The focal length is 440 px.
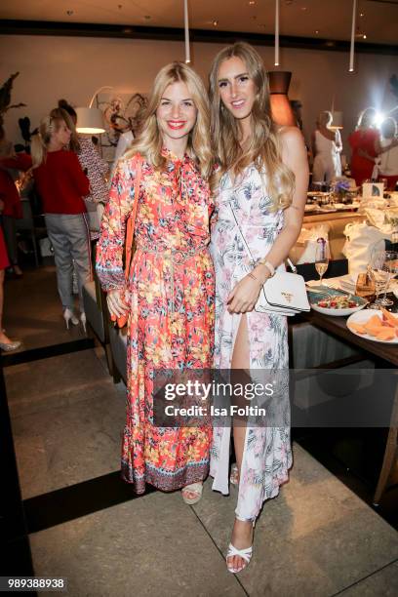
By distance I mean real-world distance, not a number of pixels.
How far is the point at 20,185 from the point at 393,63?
400 inches

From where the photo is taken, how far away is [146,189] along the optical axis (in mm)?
1587

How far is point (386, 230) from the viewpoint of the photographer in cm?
293

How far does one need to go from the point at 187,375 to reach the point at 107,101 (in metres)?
7.32

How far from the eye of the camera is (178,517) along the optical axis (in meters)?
1.96

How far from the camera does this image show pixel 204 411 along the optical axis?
191 cm

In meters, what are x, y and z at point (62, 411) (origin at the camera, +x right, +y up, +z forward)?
(-0.87, -0.72, 2.82)

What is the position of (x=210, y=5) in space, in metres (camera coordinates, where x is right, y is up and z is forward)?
(0.17, 4.45, 6.72)

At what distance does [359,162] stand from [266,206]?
541cm

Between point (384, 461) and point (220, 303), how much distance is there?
978 millimetres

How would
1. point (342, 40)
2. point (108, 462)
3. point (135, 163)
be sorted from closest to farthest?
point (135, 163)
point (108, 462)
point (342, 40)

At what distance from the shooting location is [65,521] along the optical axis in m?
1.96

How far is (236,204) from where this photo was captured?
164 centimetres

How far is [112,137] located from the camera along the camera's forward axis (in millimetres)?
7934

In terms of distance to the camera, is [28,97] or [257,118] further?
[28,97]

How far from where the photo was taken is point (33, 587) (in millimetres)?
1673

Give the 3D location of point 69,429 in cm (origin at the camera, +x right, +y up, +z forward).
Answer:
(-77, -78, 262)

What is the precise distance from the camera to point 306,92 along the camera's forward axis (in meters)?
10.0

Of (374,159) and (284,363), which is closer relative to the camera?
(284,363)

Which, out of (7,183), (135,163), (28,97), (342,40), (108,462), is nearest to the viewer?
(135,163)

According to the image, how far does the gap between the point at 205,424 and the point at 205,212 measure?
0.91m

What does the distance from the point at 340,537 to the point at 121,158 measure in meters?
1.73
